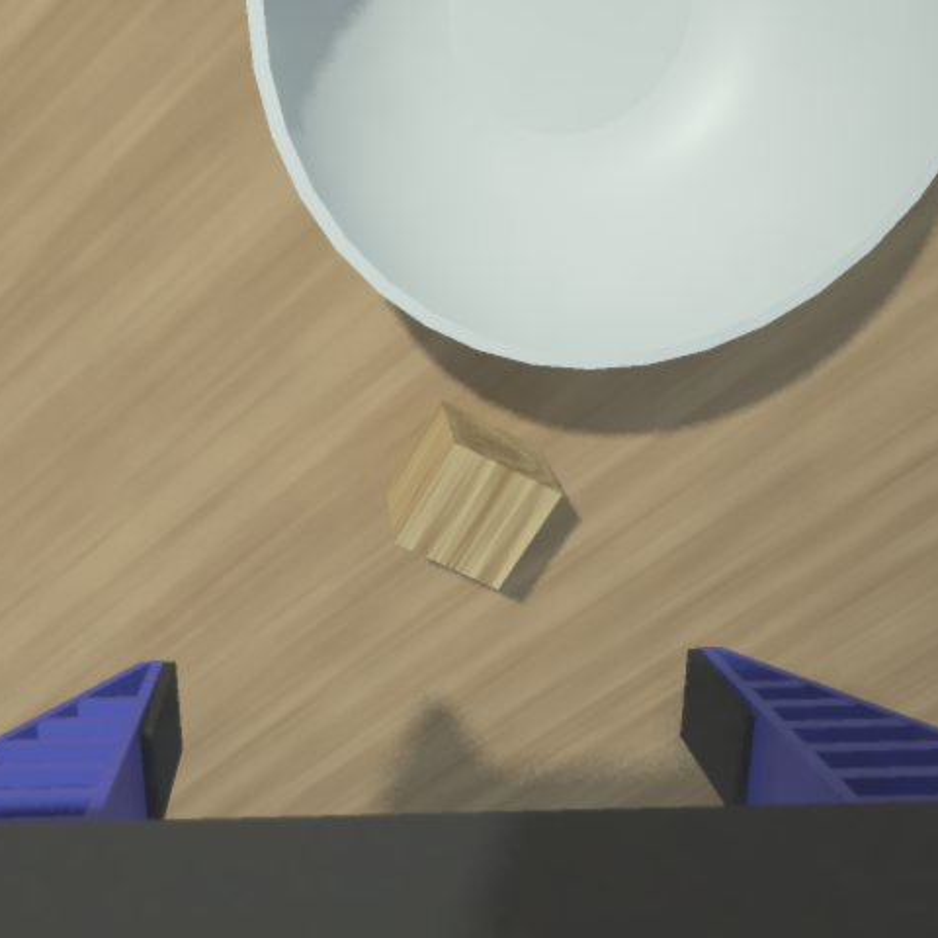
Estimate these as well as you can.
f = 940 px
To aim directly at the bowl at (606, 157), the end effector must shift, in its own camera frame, up.
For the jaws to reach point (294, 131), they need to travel 2 cm left, 8 cm up and 8 cm forward.
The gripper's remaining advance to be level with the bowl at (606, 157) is 12 cm.
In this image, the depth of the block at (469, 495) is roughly 24 cm.
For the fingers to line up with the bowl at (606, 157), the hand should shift 5 cm right.
